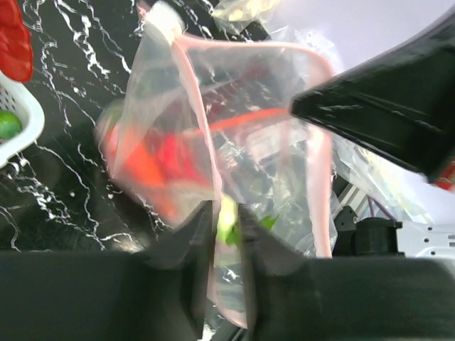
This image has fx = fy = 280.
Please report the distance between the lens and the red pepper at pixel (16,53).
Roughly 9.6 inches
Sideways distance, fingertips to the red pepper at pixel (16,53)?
7.4 inches left
